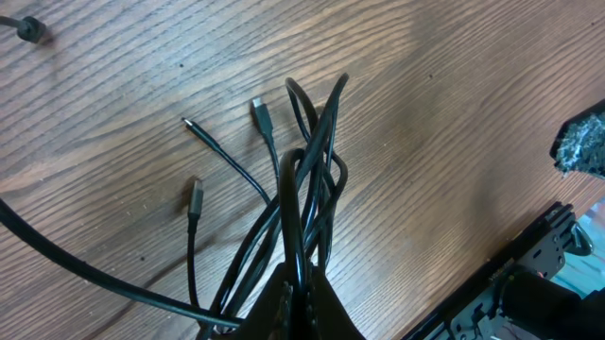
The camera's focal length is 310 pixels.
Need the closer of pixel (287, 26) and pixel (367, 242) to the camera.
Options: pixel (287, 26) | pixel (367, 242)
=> pixel (287, 26)
